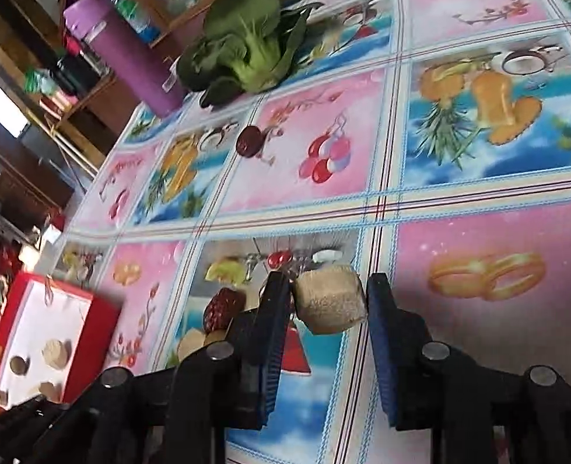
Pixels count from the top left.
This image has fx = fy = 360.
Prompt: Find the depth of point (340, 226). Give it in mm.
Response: 199 mm

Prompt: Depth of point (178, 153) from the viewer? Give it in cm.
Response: 37.8 cm

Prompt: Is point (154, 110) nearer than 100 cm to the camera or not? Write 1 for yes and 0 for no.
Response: 1

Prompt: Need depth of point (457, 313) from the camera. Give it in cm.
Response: 13.9 cm

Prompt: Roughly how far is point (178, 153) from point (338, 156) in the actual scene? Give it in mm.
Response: 216 mm

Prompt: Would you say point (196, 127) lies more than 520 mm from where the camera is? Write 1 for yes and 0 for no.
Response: 0

